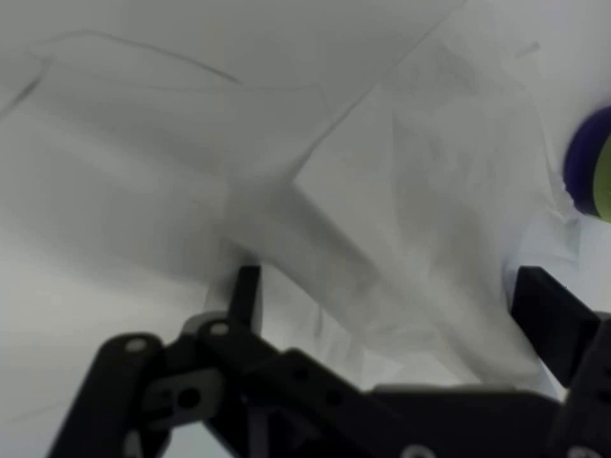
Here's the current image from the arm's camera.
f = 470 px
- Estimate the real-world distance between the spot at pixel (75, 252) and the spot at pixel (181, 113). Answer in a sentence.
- A string stretched from the spot at pixel (75, 252) to the spot at pixel (181, 113) would measure 5.1 cm.
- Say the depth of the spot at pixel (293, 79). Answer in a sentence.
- The spot at pixel (293, 79) sits 14.4 cm from the camera.
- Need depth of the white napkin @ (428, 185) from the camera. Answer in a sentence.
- Measured from the camera, the white napkin @ (428, 185) is 17.7 cm away.
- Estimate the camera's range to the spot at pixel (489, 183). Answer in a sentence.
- Relative to the camera, the spot at pixel (489, 183) sits at a depth of 18.8 cm.
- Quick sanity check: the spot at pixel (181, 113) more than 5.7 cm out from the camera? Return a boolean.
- True
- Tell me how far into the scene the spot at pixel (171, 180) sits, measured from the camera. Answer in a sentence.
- From the lens, the spot at pixel (171, 180) is about 13.8 cm away.
